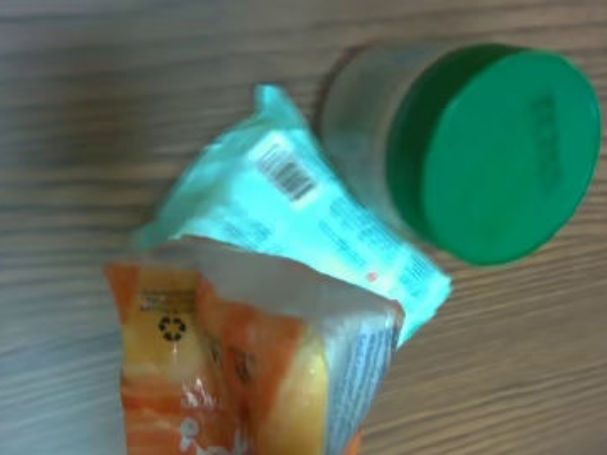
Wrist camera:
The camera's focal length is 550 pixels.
Query: If this photo were flipped top-to-bottom, would the green packet located at [259, 197] appear to the right or left of the jar located at [462, 129]?
1. right
2. left
Result: 2. left
Query: Does nudging the green packet located at [259, 197] toward the right edge of the picture mean closing in on the jar located at [462, 129] sideways?
1. no
2. yes
Result: 2. yes
